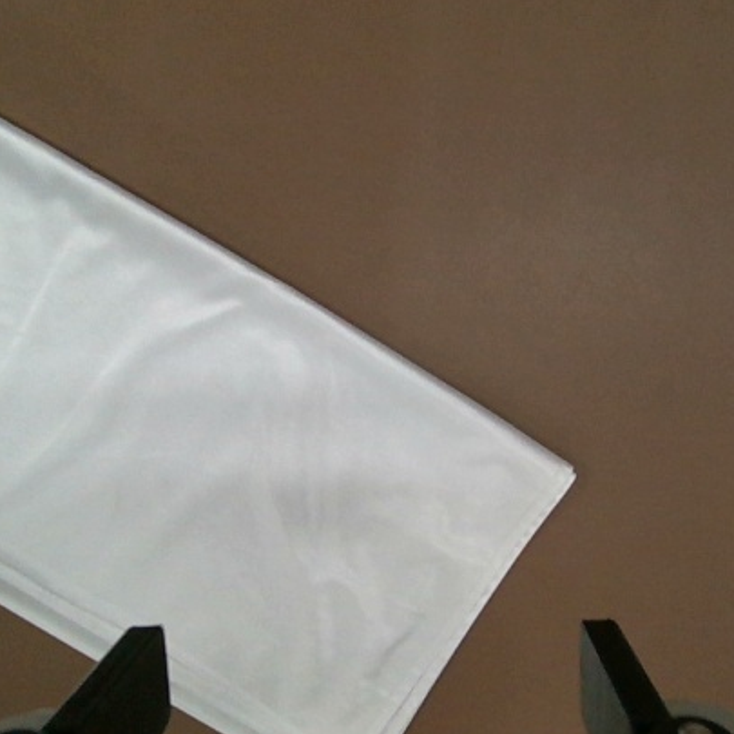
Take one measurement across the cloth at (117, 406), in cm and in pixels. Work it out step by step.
Real size: about 35.9 cm
Opposite edges: (2, 605), (212, 244)
Size in the image = sqrt((212 - 2)^2 + (605 - 244)^2) = 418 px
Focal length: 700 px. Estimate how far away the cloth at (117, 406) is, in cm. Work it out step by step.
Depth = focal length * real size / size in the image = 700 * 35.9 / 418 = 60.1 cm
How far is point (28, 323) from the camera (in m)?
0.58
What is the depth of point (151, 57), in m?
0.56
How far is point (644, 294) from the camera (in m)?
0.57
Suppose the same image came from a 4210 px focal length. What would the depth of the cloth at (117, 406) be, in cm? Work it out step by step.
Depth = focal length * real size / size in the image = 4210 * 35.9 / 418 = 361.6 cm
